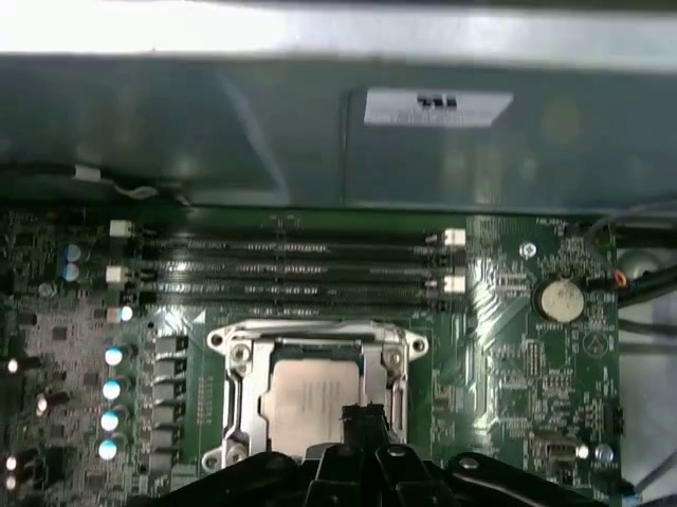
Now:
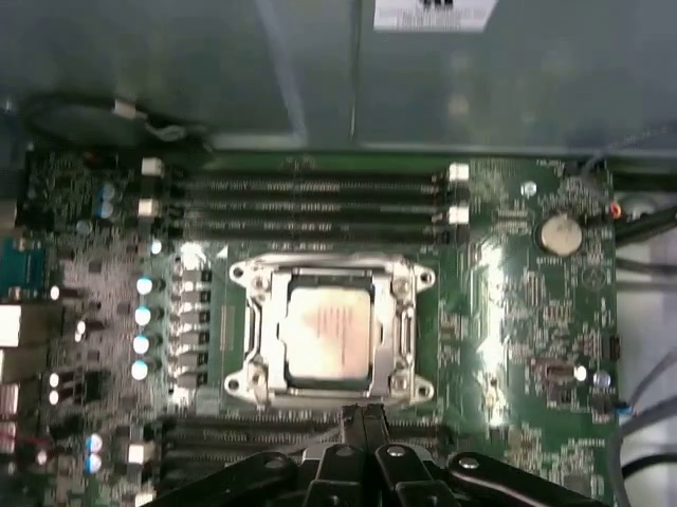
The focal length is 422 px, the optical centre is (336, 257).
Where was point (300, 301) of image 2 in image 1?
[284, 373]
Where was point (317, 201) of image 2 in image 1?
[302, 262]
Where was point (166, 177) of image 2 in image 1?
[137, 239]
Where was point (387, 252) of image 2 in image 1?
[377, 319]
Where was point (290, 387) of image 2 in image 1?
hidden
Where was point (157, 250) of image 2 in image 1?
[127, 317]
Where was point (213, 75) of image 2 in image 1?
[183, 149]
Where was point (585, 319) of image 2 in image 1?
[586, 389]
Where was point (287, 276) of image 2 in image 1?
[269, 345]
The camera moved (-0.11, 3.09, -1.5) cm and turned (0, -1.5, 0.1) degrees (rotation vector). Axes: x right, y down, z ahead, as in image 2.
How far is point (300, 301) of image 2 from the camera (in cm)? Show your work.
In image 1: (284, 373)
Lens distortion: small
Without the rotation = (284, 373) rotated by (0, 1.5, -0.1) degrees = (295, 373)
Shift in y = 373 − 301 = 72 px
Pixels from centre = 373 − 257 = 116 px
Depth = (focal length × move down − pixels from centre × move ahead) ÷ shift = (422 × 3.09 − 116 × (-1.5)) ÷ 72 = (1303.98 − (-174)) ÷ 72 = 1477.98 ÷ 72 = 20.5 cm
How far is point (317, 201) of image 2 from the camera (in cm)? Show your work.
In image 1: (302, 262)
Lens distortion: small
Without the rotation = (302, 262) rotated by (0, 1.5, -0.1) degrees = (313, 262)
Shift in y = 262 − 201 = 61 px
Pixels from centre = 262 − 257 = 5 px
Depth = (focal length × move down − pixels from centre × move ahead) ÷ shift = (422 × 3.09 − 5 × (-1.5)) ÷ 61 = (1303.98 − (-7.5)) ÷ 61 = 1311.48 ÷ 61 = 21.5 cm
